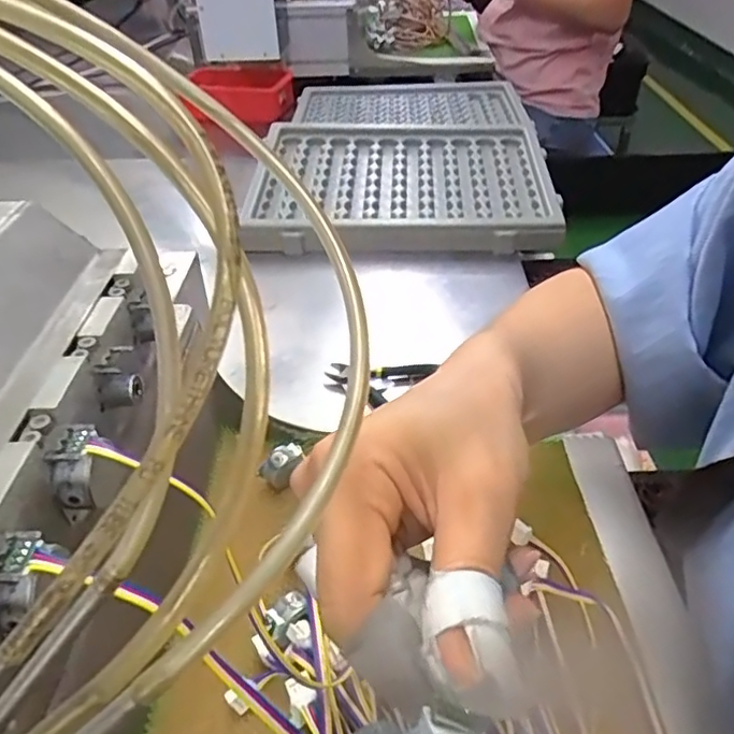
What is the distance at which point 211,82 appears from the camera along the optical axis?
116.8 cm

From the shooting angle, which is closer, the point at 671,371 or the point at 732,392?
the point at 732,392

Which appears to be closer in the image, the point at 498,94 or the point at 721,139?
the point at 498,94

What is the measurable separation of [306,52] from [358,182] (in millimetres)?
525

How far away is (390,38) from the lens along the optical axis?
1.378 m

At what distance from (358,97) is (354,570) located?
1219mm

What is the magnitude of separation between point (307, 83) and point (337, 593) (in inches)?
49.47

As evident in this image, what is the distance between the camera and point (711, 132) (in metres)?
2.075

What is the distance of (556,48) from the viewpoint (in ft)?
4.414

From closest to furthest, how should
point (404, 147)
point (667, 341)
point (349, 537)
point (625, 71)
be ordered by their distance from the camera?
point (349, 537) < point (667, 341) < point (404, 147) < point (625, 71)

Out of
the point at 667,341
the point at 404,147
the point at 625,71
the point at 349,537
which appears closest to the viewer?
the point at 349,537

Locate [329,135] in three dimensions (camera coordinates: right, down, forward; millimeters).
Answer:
(-58, -354, 965)

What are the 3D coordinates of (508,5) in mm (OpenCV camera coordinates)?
(303, -770, 1346)

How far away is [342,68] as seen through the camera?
128.6cm

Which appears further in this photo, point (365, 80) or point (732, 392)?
point (365, 80)

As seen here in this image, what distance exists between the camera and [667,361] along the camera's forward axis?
29.4 centimetres

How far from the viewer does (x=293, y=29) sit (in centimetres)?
121.2

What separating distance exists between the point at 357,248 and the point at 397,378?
22.3 centimetres

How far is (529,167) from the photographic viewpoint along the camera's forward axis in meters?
0.894

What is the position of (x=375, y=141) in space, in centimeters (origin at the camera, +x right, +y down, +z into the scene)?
(1.3, -34.3, 95.8)

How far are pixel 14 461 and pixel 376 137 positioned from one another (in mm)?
867

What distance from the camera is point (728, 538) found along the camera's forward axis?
23.1 centimetres

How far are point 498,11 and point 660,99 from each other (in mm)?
916
